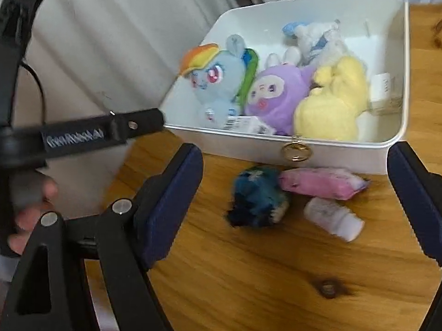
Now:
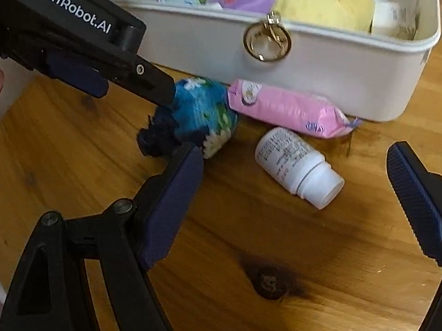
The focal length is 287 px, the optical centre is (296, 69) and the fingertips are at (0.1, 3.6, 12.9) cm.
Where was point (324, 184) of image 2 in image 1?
[352, 225]
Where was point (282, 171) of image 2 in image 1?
[323, 222]
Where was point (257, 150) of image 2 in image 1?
[305, 212]
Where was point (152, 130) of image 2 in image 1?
[236, 211]
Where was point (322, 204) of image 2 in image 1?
[353, 237]
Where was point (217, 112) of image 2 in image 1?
[275, 193]
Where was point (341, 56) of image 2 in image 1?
[345, 153]
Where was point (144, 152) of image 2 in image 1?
[232, 225]
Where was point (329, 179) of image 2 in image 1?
[355, 222]
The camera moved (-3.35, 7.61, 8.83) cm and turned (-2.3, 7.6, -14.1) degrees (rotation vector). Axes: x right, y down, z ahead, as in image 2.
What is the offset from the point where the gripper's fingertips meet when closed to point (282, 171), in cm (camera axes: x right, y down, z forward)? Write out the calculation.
Same point in image 1: (323, 222)
Lens distortion: too large to triangulate
Estimated depth ≈ 15.9 cm
Right of the camera ≈ -0.8 cm
Down from the camera ≈ 6.0 cm
Offset = (right, down, depth) − fingertips = (-0.8, 6.0, 15.9) − (0.1, 3.6, 12.9) = (-0.9, 2.4, 3.0) cm
If I closed now, would that point be between the fingertips? no
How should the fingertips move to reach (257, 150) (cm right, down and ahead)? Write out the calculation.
Same point in image 1: (305, 212)
Lens distortion: too large to triangulate
Estimated depth ≈ 17.3 cm
Right of the camera ≈ -2.4 cm
Down from the camera ≈ 5.1 cm
Offset = (right, down, depth) − fingertips = (-2.4, 5.1, 17.3) − (0.1, 3.6, 12.9) = (-2.5, 1.5, 4.4) cm
If I closed now, would that point be between the fingertips? no
